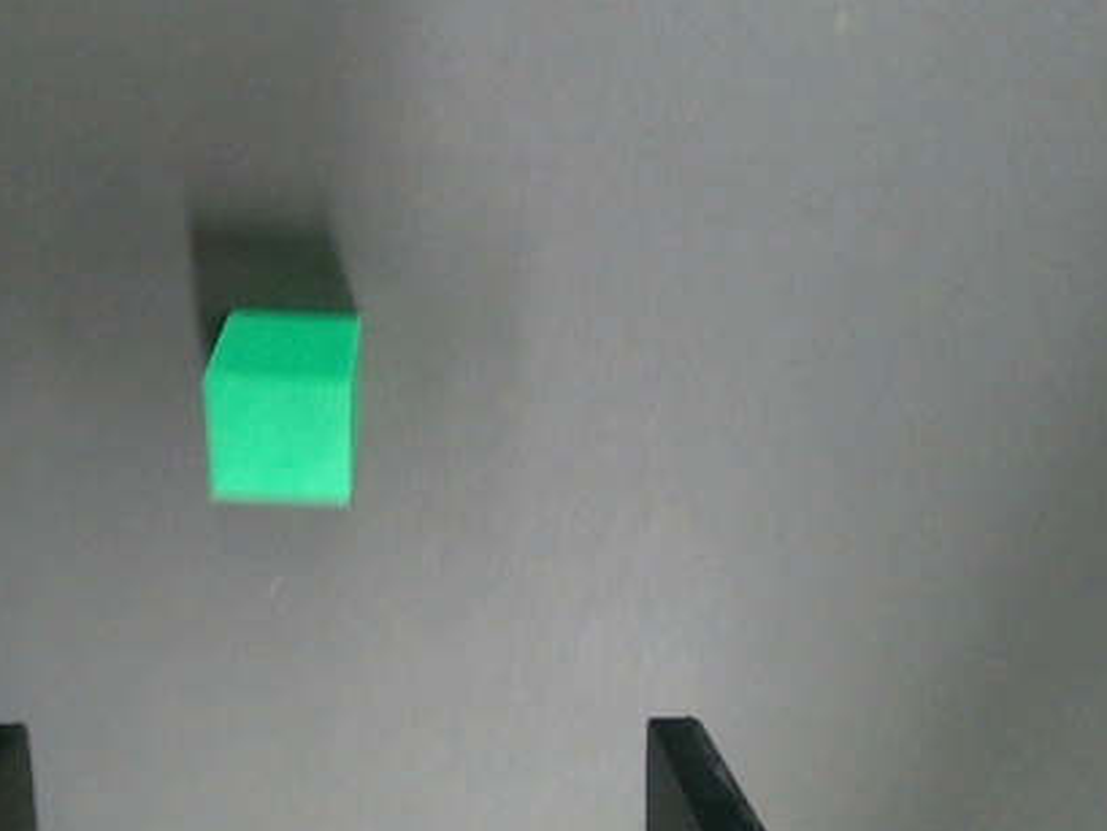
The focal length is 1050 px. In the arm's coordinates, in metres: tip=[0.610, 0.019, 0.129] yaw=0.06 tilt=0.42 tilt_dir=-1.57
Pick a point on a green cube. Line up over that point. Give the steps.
Green cube: at (280, 410)
Where the gripper would land: (379, 386)
Error right in the picture ~ -0.022 m
Error up in the picture ~ 0.011 m (as if seen from straight overhead; perspective puts the point's pixel below the landing spot)
Picture right, in the arm's axes = (cos(yaw), sin(yaw)) = (cos(0.06), sin(0.06)) = (0.998, 0.060)
Picture up, in the arm's axes = (-sin(yaw), cos(yaw)) = (-0.060, 0.998)
Move = error right * picture right + error up * picture up = -0.022 * (0.998, 0.060) + 0.011 * (-0.060, 0.998) = (-0.023, 0.010) m
Target = tip + move = (0.610, 0.019) + (-0.023, 0.010) = (0.587, 0.029) m
Distance to move = sqrt((-0.023)**2 + 0.010**2) = 0.025 m
Lined up before moving (within 0.02 m)? 0.025 >= 0.02, so no
